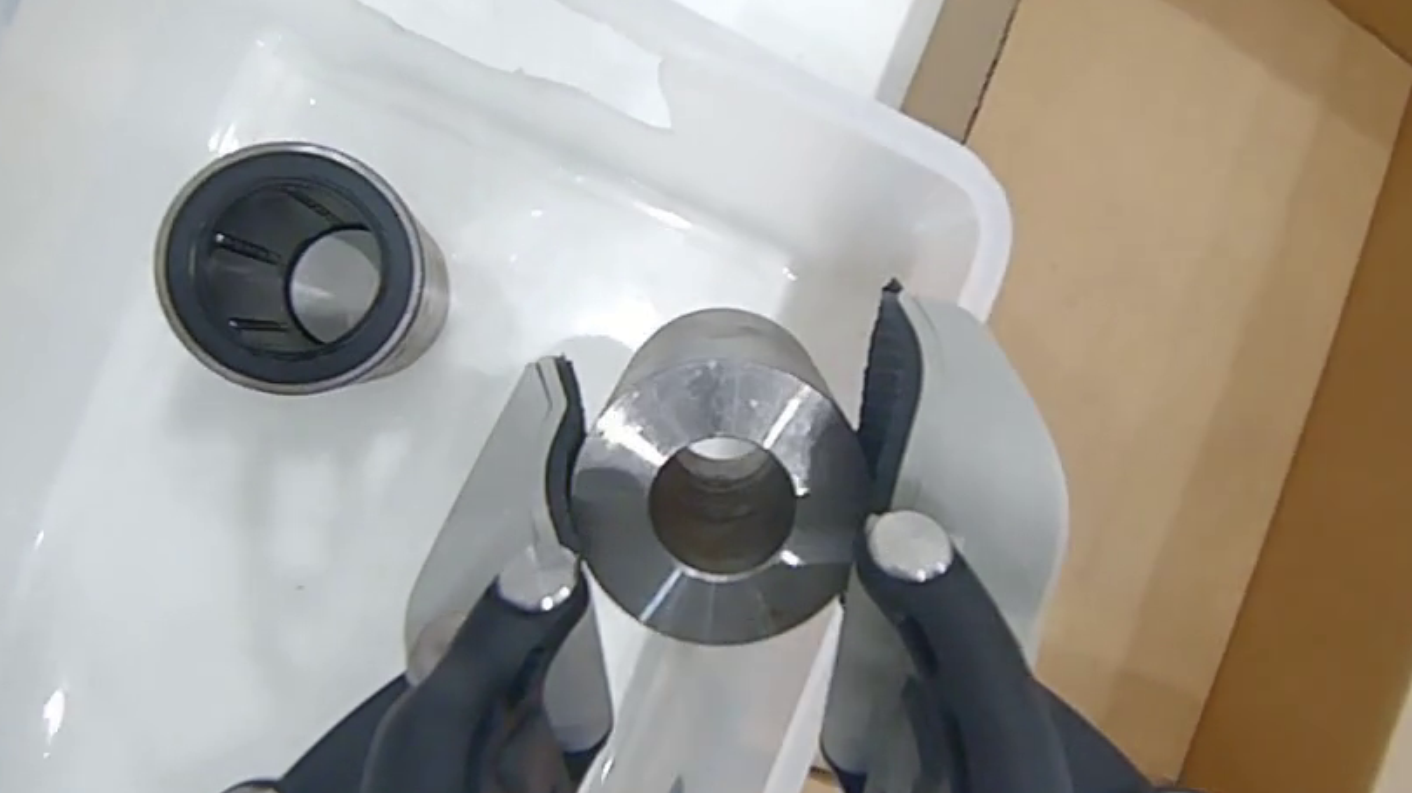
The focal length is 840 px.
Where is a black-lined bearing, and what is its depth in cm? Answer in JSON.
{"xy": [298, 272], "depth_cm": 23.0}
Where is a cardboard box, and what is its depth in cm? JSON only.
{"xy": [1360, 284], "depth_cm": 32.0}
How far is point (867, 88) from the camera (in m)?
0.272
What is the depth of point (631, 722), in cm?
25.6
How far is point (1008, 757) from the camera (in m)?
0.069
